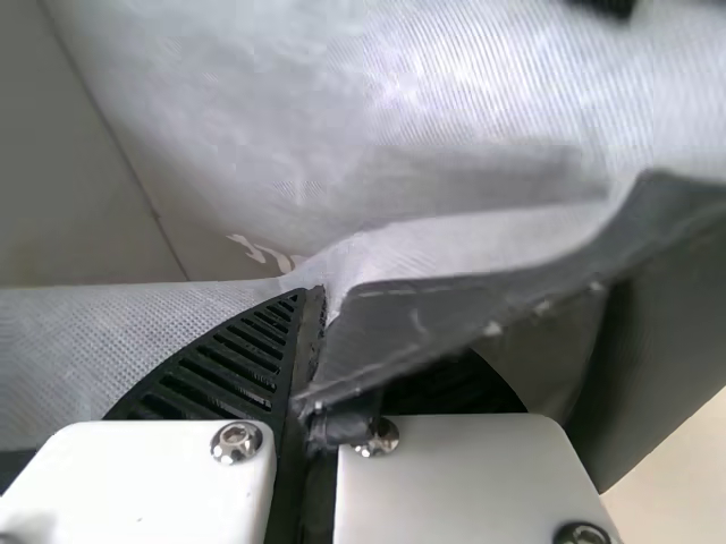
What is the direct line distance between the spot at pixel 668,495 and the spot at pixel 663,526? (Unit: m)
0.021
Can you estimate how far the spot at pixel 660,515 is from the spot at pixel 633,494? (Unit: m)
0.018
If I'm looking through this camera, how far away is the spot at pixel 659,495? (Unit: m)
0.306
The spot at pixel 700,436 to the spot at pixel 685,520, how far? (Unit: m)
0.062
